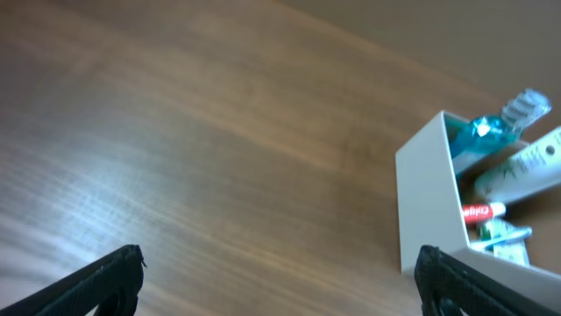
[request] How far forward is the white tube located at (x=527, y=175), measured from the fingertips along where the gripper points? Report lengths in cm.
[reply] About 23.7 cm
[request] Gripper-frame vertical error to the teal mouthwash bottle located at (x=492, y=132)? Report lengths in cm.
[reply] Down by 4.0 cm
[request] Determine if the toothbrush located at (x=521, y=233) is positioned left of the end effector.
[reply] No
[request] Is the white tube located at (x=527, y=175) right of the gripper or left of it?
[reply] Right
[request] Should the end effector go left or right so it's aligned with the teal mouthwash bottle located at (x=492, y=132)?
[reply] Right
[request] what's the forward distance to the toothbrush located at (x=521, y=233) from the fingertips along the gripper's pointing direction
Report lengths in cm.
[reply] About 22.4 cm
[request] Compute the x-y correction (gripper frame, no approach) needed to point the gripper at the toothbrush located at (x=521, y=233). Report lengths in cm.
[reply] Right by 32.1 cm; down by 18.2 cm
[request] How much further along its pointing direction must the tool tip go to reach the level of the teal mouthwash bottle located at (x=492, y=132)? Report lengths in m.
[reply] About 0.227 m
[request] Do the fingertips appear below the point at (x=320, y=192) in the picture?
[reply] Yes
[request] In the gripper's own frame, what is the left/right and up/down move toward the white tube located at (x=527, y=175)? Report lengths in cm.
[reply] Right by 30.8 cm; down by 10.1 cm
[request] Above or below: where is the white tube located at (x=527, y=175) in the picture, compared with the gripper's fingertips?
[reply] Above
